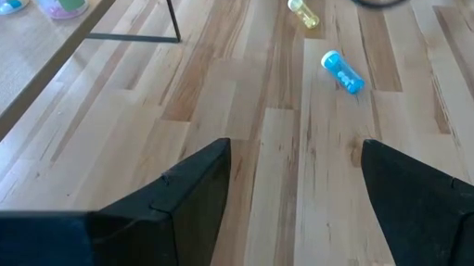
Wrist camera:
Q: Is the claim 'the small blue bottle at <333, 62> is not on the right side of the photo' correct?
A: no
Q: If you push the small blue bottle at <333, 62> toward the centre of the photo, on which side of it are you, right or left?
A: right
